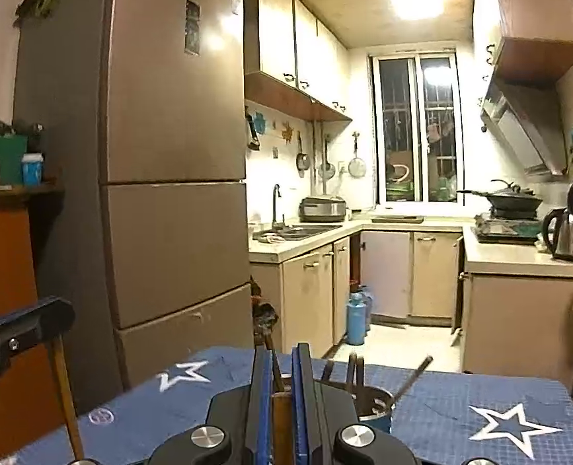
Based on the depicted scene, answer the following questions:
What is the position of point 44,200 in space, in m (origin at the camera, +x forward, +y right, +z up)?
(1.033, -0.700, 0.100)

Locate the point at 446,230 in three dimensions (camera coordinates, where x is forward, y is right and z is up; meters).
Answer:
(2.789, 1.153, 0.019)

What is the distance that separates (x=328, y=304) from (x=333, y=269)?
21.4cm

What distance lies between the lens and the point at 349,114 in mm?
3292

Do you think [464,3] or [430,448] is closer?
[430,448]

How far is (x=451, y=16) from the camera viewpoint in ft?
8.159

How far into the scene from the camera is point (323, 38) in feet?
8.968

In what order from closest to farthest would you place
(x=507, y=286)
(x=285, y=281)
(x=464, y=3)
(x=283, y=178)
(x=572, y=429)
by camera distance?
(x=572, y=429) < (x=507, y=286) < (x=285, y=281) < (x=464, y=3) < (x=283, y=178)

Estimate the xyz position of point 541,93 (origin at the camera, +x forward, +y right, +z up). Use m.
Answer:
(1.749, 1.337, 0.743)

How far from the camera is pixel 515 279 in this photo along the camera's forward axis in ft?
4.457

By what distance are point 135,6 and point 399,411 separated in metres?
1.064

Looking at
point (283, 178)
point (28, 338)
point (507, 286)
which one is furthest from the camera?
point (283, 178)

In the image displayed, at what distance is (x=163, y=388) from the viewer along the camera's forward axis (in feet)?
2.286

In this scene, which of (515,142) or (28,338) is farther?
(515,142)

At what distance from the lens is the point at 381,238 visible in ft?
9.868

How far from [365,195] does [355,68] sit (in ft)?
3.711

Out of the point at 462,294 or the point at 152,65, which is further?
the point at 462,294

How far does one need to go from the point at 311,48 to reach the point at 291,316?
1737mm

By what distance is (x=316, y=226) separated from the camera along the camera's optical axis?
9.378 ft

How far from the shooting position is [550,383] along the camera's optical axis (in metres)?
0.606

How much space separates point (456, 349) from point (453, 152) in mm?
1687

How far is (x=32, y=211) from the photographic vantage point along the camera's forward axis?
108.0cm

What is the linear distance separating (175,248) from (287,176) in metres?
2.133
